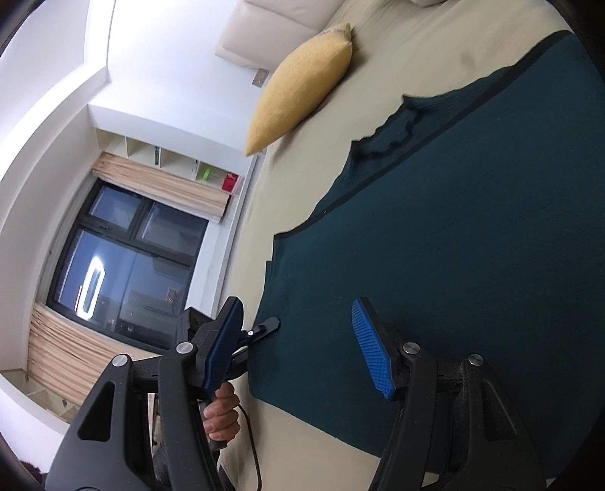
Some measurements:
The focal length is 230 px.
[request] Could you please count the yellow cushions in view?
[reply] There is one yellow cushion in view.
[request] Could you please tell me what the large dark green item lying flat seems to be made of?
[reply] It seems to be made of soft fabric.
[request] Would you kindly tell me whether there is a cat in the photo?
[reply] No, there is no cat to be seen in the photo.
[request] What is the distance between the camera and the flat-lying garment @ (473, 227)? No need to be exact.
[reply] 0.1 meters
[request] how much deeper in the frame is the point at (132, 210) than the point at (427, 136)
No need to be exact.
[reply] 2.0 meters
